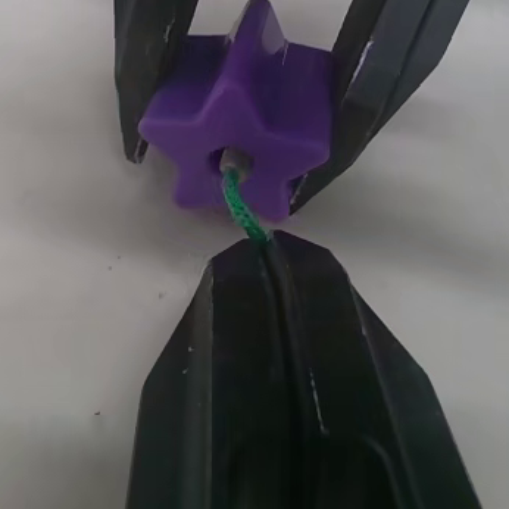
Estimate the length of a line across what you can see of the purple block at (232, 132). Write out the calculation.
True size ≈ 3.6 cm
Opposite edges: (182, 206), (294, 44)
Size in pixels = √((294 − 182)² + (206 − 44)²) = 197 px
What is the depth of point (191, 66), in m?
0.102
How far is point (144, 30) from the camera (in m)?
0.097
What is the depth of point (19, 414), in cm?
8.9
